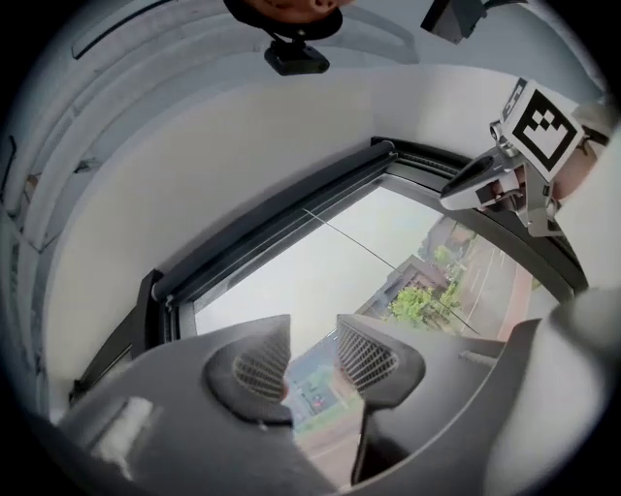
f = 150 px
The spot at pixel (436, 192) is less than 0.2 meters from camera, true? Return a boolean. False
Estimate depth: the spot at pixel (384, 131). 0.445 meters.
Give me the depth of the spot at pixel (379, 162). 0.436 meters.
